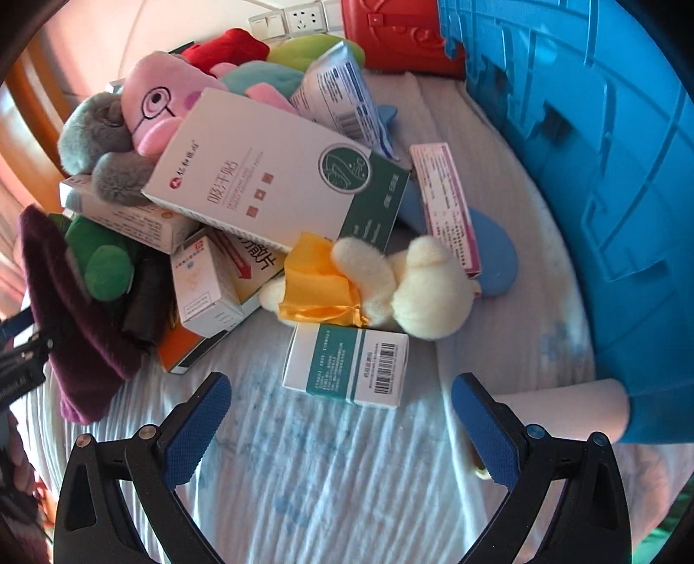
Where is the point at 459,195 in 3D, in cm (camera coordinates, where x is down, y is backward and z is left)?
(-6.4, -14.9, -7.4)

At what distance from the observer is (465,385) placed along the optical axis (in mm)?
94

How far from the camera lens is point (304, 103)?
0.164 meters

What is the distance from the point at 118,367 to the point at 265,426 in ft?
0.351

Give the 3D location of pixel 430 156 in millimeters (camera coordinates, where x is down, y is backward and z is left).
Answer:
(-95, -157, -60)

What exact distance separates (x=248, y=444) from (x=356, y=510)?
0.077m

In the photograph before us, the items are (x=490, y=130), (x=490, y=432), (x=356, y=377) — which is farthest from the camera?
(x=490, y=130)

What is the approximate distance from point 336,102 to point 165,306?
19.1 centimetres

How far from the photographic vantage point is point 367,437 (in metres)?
0.138

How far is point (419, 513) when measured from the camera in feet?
0.365

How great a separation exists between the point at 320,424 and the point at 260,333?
0.072 meters

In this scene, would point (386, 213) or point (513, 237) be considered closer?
point (386, 213)

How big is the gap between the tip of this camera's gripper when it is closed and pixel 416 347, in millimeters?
52

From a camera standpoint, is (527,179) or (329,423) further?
(527,179)

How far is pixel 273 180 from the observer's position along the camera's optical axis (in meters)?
0.125

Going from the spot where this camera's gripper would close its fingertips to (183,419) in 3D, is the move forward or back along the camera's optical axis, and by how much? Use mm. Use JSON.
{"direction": "back", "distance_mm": 60}

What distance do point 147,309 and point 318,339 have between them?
0.395 feet

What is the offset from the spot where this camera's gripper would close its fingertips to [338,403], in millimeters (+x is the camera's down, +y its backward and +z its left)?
(26, -19, 3)

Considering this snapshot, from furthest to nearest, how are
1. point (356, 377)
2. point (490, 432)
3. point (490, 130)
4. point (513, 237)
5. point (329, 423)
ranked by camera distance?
1. point (490, 130)
2. point (513, 237)
3. point (329, 423)
4. point (356, 377)
5. point (490, 432)

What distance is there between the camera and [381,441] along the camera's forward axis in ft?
0.444

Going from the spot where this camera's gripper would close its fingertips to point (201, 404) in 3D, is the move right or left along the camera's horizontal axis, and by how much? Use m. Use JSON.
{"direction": "left", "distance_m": 0.051}

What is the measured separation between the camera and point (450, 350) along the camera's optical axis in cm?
14.9

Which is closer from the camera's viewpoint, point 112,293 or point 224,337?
point 112,293

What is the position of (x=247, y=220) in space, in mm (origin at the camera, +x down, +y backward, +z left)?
(-38, -124, 47)

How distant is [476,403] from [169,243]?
0.588ft

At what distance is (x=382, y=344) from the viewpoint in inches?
4.92

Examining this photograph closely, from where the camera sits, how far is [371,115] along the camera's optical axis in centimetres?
16.7
